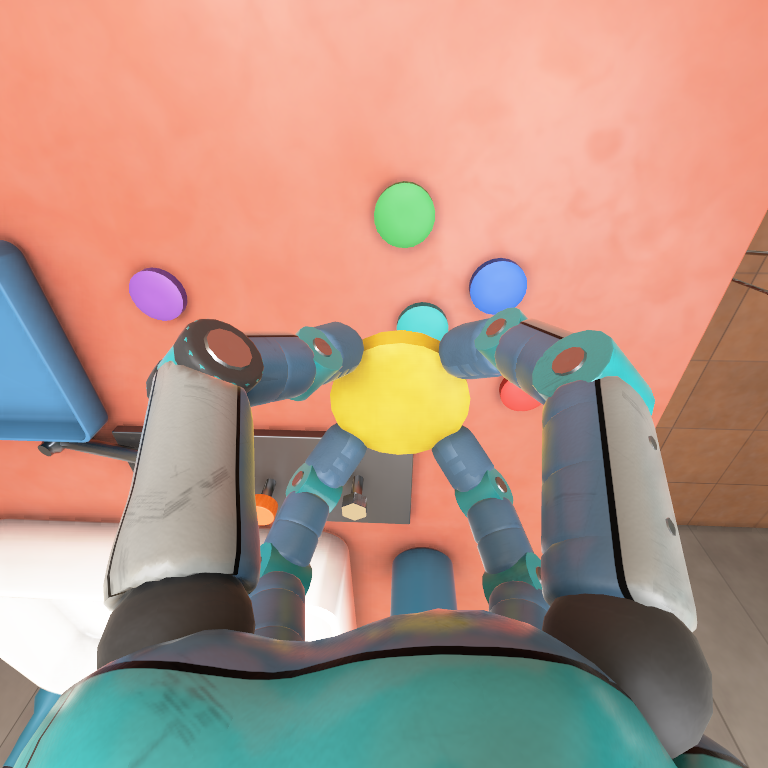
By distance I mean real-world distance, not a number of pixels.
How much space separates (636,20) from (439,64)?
0.11 meters

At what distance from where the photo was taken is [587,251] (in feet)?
0.97

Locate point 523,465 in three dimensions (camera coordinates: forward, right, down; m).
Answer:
(0.428, 0.153, 0.089)

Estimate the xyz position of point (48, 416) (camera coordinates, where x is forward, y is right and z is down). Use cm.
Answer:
(41.4, -35.5, 3.4)

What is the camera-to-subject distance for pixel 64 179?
0.28 m

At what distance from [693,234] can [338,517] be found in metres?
0.43

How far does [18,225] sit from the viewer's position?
1.002 ft

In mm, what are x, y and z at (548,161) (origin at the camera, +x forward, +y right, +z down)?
(264, 111, -150)

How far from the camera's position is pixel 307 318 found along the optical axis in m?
0.34

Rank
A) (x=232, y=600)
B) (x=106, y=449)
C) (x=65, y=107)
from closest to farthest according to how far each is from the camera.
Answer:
(x=232, y=600) → (x=65, y=107) → (x=106, y=449)

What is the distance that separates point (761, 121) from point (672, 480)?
70.91 inches

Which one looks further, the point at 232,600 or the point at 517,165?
the point at 517,165

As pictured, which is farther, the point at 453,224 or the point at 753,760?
the point at 753,760

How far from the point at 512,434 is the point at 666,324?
16.4cm

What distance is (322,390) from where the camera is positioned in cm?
38.3

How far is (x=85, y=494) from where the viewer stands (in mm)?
494

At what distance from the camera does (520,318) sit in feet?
0.29

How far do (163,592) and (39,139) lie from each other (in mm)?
368

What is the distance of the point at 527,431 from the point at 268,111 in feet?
1.14

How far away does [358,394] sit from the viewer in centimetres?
11.9

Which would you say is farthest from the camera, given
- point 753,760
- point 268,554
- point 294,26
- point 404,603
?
point 753,760

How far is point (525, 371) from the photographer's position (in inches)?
3.07

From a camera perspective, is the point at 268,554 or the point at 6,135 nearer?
the point at 268,554
